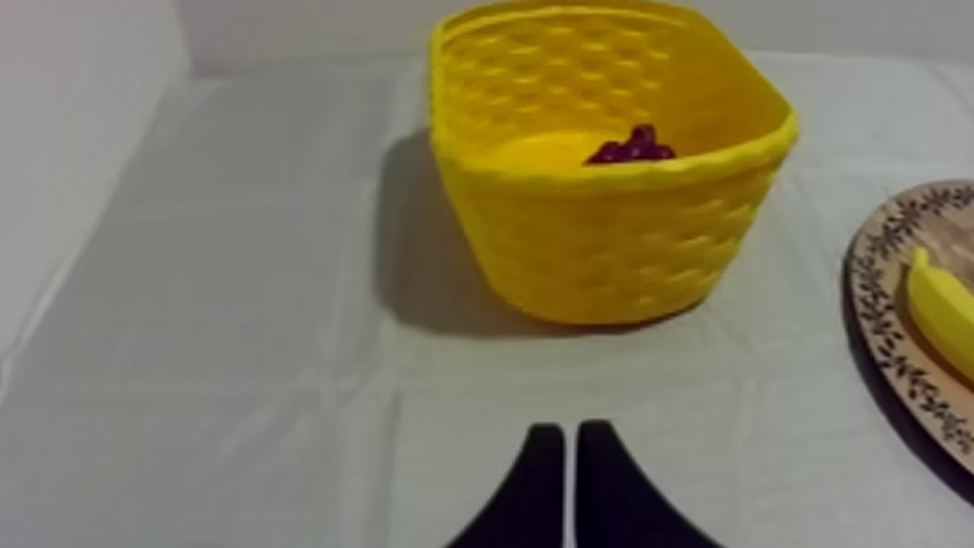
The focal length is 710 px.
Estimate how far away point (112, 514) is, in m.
0.300
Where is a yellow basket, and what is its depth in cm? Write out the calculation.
Pixel: (605, 240)
Opposite edges: (437, 159), (781, 159)
Size in pixels = 781 - 437 = 344 px
True size ≈ 16.8 cm
Depth = focal length * true size / size in pixels = 710 * 16.8 / 344 = 34.7 cm
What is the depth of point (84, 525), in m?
0.294
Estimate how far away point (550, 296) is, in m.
0.371
